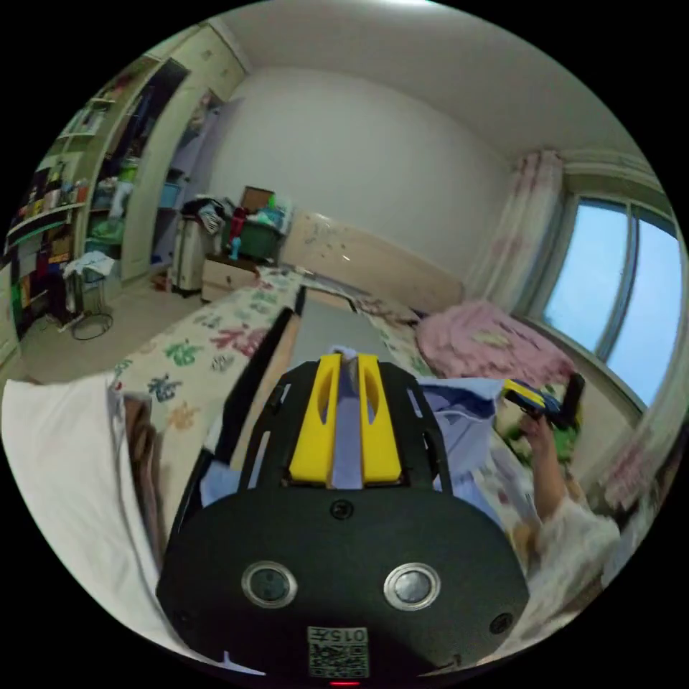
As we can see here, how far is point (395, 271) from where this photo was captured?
2092 mm

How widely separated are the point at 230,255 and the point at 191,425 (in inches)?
69.37

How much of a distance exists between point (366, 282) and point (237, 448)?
2041mm

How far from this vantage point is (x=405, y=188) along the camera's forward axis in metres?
1.720

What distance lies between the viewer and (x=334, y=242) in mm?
1931

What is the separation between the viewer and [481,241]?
1.963 meters

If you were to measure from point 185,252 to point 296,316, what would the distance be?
1.570 metres

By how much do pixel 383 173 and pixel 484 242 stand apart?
144.4cm

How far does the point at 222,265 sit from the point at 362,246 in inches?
54.51

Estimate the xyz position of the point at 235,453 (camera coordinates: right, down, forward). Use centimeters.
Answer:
(-21.2, 19.3, 32.4)

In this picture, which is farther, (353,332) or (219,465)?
(353,332)

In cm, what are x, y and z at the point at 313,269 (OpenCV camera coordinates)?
(-34.6, -85.7, 200.1)

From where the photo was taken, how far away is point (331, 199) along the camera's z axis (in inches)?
69.34

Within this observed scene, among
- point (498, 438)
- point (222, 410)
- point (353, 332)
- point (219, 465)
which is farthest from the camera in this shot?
point (353, 332)

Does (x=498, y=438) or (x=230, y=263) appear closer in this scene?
(x=498, y=438)

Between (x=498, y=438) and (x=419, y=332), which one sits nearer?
(x=498, y=438)

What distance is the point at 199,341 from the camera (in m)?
0.562

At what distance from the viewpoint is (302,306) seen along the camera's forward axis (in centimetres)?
118.7

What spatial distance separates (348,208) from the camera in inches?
71.49

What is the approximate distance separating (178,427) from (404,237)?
2388 mm

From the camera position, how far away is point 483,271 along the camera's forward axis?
1.866m

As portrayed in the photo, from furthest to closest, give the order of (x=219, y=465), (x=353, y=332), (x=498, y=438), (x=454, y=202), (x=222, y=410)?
1. (x=454, y=202)
2. (x=353, y=332)
3. (x=498, y=438)
4. (x=222, y=410)
5. (x=219, y=465)

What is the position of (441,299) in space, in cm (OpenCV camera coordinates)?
(114.0, -62.6, 224.4)
